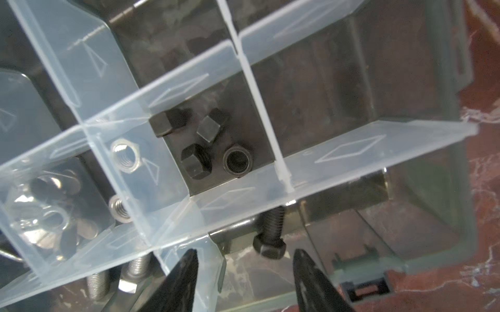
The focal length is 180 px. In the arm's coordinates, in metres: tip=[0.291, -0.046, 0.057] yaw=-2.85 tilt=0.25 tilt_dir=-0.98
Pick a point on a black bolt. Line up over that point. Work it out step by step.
Black bolt: at (269, 235)
Spot straight below the gripper: (250, 208)
Offset right in the image: about 0.014 m
Offset up in the image: about -0.007 m
Image right, in the arm's axes = (cos(yaw), sin(yaw)) = (cos(-2.85), sin(-2.85)) = (-0.958, -0.287)
Image up, in the arm's axes = (-sin(yaw), cos(yaw)) = (0.287, -0.958)
Move = offset right * image right + offset up * image up = 0.014 * (-0.958, -0.287) + (-0.007) * (0.287, -0.958) = (-0.015, 0.003) m
New position = tip + move = (0.291, -0.046) + (-0.015, 0.003) = (0.276, -0.043) m
Distance to move = sqrt((-0.015)^2 + 0.003^2) = 0.015 m
Lined up before moving (within 0.02 m)? 0.015 < 0.02, so yes
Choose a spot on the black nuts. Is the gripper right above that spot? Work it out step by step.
Black nuts: at (210, 128)
Spot straight below the gripper: (250, 208)
Offset right in the image: about -0.024 m
Offset up in the image: about 0.063 m
Image right, in the arm's axes = (cos(yaw), sin(yaw)) = (cos(-2.85), sin(-2.85)) = (-0.958, -0.287)
Image up, in the arm's axes = (-sin(yaw), cos(yaw)) = (0.287, -0.958)
Move = offset right * image right + offset up * image up = -0.024 * (-0.958, -0.287) + 0.063 * (0.287, -0.958) = (0.041, -0.053) m
New position = tip + move = (0.291, -0.046) + (0.041, -0.053) = (0.332, -0.099) m
Distance to move = sqrt(0.041^2 + (-0.053)^2) = 0.067 m
Lined up (within 0.02 m)? 0.067 >= 0.02, so no
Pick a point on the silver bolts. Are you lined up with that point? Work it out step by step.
Silver bolts: at (135, 273)
Spot straight below the gripper: (250, 208)
Offset right in the image: about -0.093 m
Offset up in the image: about -0.047 m
Image right, in the arm's axes = (cos(yaw), sin(yaw)) = (cos(-2.85), sin(-2.85)) = (-0.958, -0.287)
Image up, in the arm's axes = (-sin(yaw), cos(yaw)) = (0.287, -0.958)
Move = offset right * image right + offset up * image up = -0.093 * (-0.958, -0.287) + (-0.047) * (0.287, -0.958) = (0.076, 0.072) m
New position = tip + move = (0.291, -0.046) + (0.076, 0.072) = (0.367, 0.026) m
Distance to move = sqrt(0.076^2 + 0.072^2) = 0.105 m
Lined up (within 0.02 m)? 0.105 >= 0.02, so no
